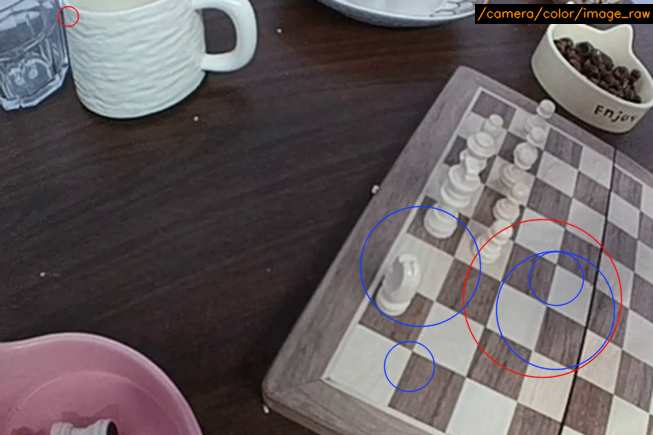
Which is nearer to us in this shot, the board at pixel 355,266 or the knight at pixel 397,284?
the knight
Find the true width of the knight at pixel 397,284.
about 0.017 m
